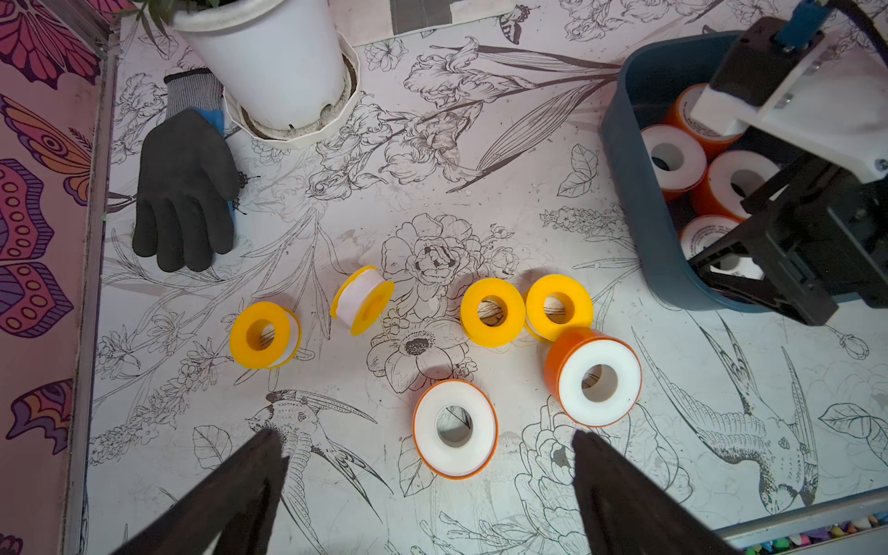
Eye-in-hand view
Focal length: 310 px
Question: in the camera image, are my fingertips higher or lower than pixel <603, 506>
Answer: higher

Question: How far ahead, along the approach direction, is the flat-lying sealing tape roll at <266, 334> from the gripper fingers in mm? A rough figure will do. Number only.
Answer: 192

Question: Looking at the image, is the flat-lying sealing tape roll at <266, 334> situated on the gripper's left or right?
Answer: left

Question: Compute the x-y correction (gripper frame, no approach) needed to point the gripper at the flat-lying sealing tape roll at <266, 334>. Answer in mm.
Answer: left: 164 and down: 106

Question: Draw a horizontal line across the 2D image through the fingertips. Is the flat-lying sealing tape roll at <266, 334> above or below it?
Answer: above

